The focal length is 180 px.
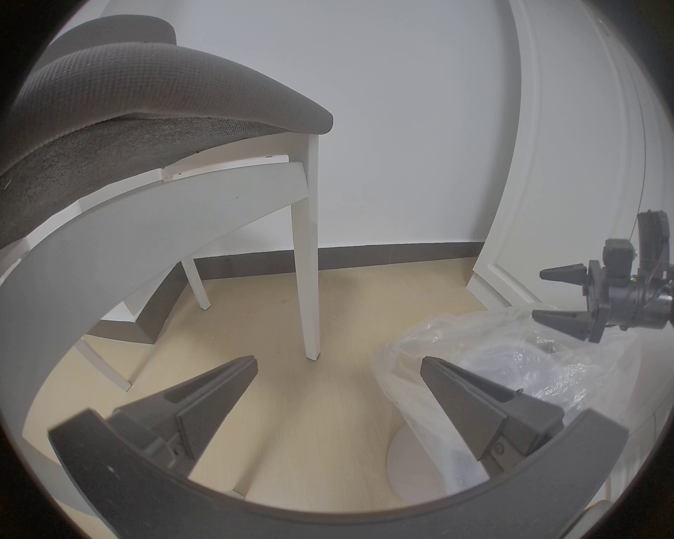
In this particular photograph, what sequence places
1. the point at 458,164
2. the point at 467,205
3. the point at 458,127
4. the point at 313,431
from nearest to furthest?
the point at 313,431 < the point at 458,127 < the point at 458,164 < the point at 467,205

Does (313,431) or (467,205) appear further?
(467,205)

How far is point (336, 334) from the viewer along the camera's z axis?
453mm

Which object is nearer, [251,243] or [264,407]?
[264,407]

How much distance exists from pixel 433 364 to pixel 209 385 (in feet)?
0.34

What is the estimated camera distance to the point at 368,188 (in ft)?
1.80

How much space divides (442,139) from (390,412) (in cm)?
79.5

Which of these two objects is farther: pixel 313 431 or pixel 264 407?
pixel 264 407

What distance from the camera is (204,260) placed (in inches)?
21.67

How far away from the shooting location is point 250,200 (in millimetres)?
115

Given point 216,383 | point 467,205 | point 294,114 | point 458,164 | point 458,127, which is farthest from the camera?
point 467,205

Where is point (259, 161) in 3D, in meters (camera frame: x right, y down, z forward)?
(-0.213, -0.300, 0.431)

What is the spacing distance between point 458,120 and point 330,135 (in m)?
0.47

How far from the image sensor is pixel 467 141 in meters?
0.49

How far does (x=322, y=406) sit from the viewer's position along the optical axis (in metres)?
0.30

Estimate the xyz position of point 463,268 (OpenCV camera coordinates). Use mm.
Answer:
(603, -10, 759)

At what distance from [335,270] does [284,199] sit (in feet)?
1.78

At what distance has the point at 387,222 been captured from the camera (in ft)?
2.08

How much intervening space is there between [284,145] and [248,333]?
1.435 feet

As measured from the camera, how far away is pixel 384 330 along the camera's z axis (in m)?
0.47

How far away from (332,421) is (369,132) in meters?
0.71

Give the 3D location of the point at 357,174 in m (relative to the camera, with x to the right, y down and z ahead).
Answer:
(0.062, -0.294, 0.515)

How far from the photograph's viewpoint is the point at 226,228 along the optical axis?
0.327 ft
